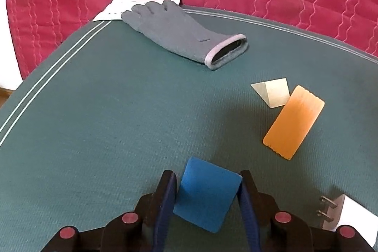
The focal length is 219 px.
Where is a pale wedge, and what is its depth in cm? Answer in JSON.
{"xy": [273, 92], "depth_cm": 21.2}
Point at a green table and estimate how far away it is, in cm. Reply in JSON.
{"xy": [83, 126], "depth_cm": 17.2}
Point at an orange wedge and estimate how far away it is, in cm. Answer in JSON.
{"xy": [294, 121], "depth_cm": 17.2}
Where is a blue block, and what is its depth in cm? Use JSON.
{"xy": [206, 199], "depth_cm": 11.1}
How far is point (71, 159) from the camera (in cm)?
14.8
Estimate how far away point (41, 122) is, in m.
0.167
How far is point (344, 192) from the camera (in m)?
0.156
